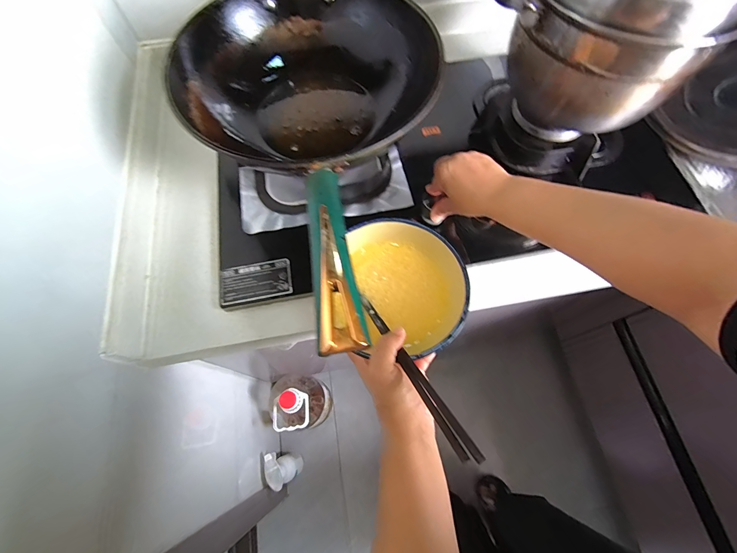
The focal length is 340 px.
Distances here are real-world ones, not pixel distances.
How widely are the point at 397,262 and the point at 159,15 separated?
681mm

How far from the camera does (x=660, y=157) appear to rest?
1.988 feet

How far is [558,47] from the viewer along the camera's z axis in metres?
0.421

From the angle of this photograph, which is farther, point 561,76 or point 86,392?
point 561,76

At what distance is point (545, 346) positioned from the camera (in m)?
1.202

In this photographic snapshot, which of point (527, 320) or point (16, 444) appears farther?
point (527, 320)

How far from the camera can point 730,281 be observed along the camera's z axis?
25.2 cm

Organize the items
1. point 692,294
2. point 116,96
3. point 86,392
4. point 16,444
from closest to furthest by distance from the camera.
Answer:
point 692,294, point 16,444, point 86,392, point 116,96

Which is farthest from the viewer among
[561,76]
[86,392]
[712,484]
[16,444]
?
[712,484]

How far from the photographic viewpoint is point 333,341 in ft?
0.849

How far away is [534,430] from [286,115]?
4.133 ft

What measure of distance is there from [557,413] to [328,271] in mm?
1223

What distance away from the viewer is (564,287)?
0.554 m

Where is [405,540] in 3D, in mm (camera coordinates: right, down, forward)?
(31, 220, 280)

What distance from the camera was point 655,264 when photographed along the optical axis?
28.1 cm

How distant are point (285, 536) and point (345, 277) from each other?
1260 mm

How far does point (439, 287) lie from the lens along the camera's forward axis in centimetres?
43.0

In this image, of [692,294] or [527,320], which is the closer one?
[692,294]

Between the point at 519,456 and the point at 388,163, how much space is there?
1.146 meters

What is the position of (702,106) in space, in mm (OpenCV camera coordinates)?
(650, -330, 656)

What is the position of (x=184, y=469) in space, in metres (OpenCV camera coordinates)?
(-0.326, 0.342, 0.596)

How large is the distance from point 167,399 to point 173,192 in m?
0.349

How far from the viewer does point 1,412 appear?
316mm
